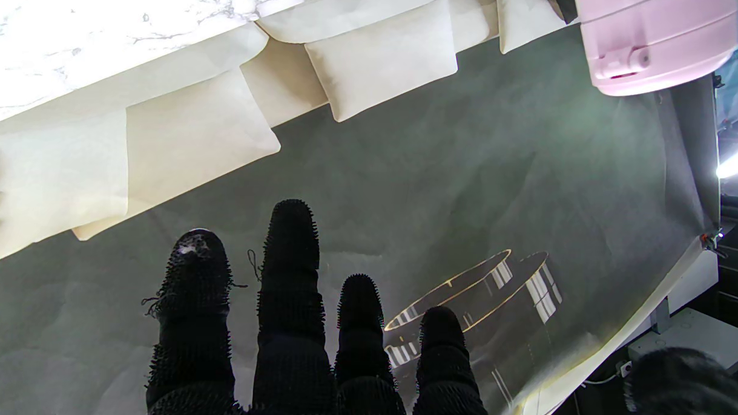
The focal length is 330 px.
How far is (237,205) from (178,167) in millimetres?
107

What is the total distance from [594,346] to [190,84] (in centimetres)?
118.0

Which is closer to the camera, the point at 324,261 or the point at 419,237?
the point at 324,261

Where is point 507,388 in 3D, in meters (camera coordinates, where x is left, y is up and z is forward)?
(-0.353, -0.463, 0.836)

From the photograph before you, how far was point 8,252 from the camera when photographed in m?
0.415

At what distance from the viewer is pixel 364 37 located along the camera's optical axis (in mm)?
631

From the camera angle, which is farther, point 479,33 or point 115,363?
point 479,33

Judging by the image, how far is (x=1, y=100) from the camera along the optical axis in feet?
1.011

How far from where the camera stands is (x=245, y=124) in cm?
55.6

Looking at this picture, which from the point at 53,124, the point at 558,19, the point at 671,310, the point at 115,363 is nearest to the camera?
the point at 53,124

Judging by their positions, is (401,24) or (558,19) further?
(558,19)

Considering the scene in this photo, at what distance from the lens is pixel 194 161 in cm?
52.5

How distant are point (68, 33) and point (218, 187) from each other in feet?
1.000

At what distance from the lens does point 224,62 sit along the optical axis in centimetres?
52.5

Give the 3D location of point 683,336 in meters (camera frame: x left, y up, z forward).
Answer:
(-1.895, -0.775, 1.978)

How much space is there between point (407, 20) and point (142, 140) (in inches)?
20.43

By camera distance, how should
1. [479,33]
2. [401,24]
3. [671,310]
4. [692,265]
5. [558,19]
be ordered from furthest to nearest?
[671,310], [692,265], [558,19], [479,33], [401,24]

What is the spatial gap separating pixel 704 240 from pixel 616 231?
23.77 inches

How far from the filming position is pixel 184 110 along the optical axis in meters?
0.511

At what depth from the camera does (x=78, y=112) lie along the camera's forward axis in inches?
17.20

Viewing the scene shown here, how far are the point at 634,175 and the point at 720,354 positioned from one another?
65.39 inches

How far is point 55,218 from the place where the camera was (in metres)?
0.437

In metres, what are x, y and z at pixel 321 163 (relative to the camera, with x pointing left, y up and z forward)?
(0.091, 0.084, 0.629)
